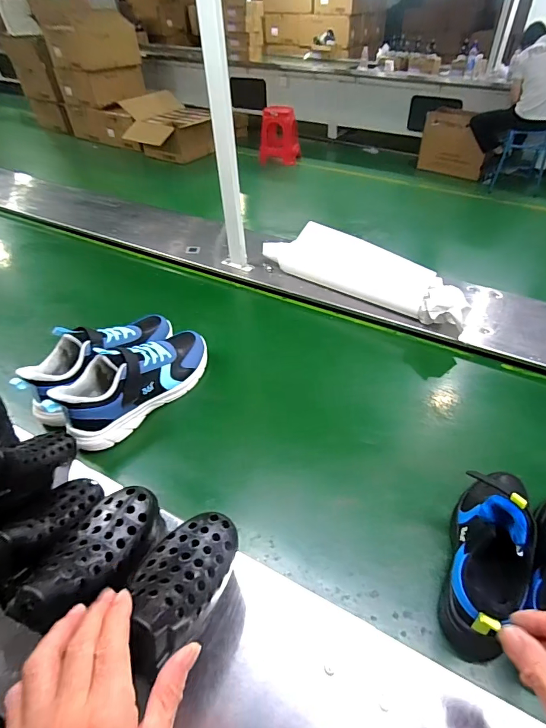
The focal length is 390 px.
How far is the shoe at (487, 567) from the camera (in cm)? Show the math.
Edges: (503, 472), (474, 662)
Physical size parallel to the image plane ≈ 23.5 cm
Size in pixels = √((503 - 474)² + (662 - 472)²) = 192 px
Depth = focal length × physical size / size in pixels = 390 × 23.5 / 192 = 47.7 cm
